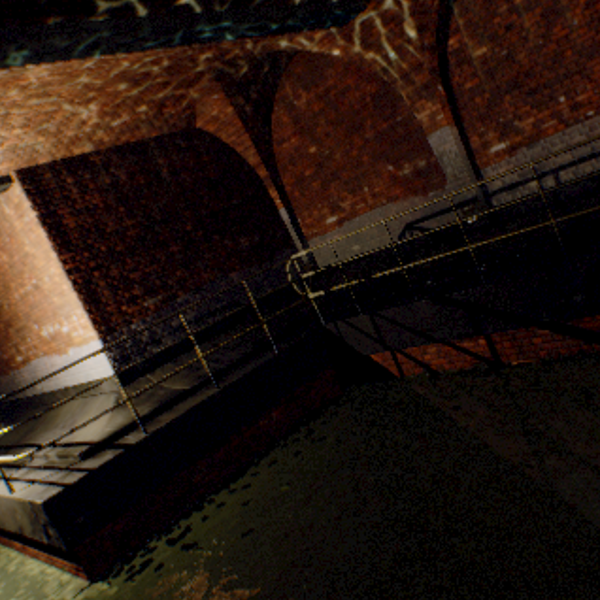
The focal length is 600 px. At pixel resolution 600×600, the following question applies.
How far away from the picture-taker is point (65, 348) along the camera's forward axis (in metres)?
12.0

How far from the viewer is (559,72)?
8.29m

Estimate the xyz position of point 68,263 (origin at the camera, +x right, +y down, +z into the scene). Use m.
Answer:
(-3.82, -0.66, 10.61)

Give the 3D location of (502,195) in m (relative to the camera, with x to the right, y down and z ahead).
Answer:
(3.41, -1.77, 9.70)

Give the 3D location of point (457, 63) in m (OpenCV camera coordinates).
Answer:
(2.56, -3.82, 9.35)

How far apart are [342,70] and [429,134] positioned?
2249mm

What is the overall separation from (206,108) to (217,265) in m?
3.06

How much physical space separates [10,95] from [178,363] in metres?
5.06

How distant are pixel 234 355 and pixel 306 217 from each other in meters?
3.89

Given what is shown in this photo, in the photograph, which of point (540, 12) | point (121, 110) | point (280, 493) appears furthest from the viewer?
point (121, 110)

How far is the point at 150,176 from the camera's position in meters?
11.8

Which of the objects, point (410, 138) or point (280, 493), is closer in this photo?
point (280, 493)

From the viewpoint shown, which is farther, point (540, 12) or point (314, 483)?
point (314, 483)

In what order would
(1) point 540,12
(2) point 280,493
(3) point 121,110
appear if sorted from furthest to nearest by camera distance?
(3) point 121,110 → (2) point 280,493 → (1) point 540,12

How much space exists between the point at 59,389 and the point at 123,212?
4.17 meters

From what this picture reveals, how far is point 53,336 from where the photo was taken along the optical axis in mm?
12144

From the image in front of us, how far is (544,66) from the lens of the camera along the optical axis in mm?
8415

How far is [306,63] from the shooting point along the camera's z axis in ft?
37.8

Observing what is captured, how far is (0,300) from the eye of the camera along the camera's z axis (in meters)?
13.5

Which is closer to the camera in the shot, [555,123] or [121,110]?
[555,123]

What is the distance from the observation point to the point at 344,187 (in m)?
12.1

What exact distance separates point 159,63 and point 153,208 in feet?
10.7

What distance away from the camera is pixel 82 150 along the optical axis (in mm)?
10938
